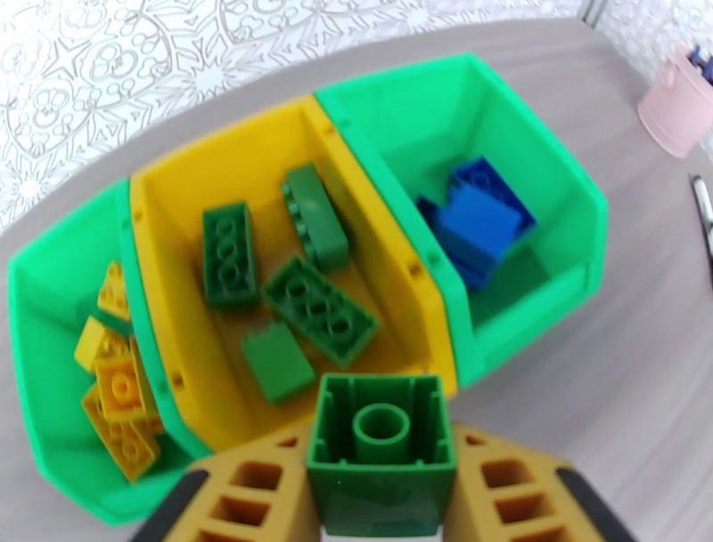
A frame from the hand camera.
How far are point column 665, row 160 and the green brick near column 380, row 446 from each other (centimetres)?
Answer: 44.2 cm.
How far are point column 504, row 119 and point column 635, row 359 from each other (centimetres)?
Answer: 20.7 cm.
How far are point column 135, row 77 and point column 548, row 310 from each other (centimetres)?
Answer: 38.2 cm.
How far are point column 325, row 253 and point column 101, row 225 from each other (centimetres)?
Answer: 14.3 cm.
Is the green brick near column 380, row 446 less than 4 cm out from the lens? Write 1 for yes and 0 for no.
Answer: 0
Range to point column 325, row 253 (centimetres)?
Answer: 21.1 cm.
